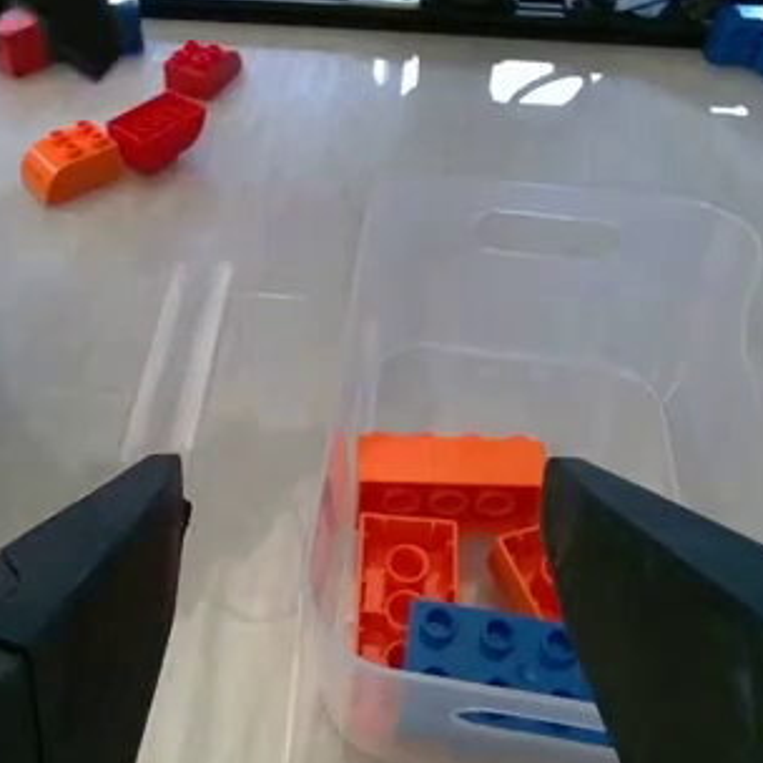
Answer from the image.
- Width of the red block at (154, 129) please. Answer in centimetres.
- approximately 5.1 cm
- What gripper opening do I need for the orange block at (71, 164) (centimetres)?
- approximately 3.7 cm
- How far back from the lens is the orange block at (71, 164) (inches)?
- approximately 17.0 in
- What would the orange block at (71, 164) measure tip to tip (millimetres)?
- approximately 53 mm
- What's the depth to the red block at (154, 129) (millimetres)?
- approximately 447 mm
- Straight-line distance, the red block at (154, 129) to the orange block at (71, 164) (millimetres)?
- approximately 50 mm
